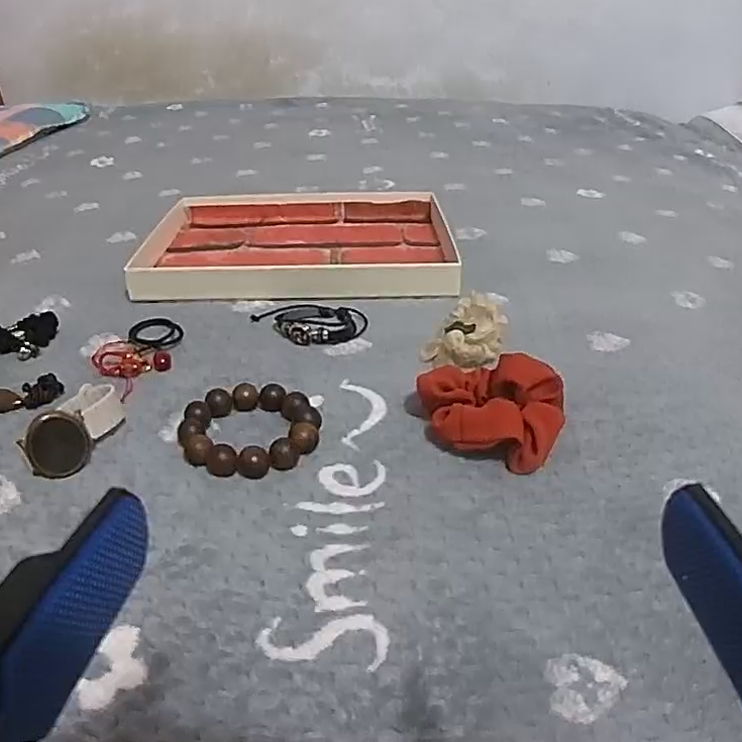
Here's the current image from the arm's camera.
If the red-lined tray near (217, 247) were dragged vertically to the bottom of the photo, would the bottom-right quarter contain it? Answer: no
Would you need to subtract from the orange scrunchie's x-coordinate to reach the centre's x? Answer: yes
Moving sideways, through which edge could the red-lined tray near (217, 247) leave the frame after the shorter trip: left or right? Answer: left
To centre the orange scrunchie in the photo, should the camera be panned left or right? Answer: right
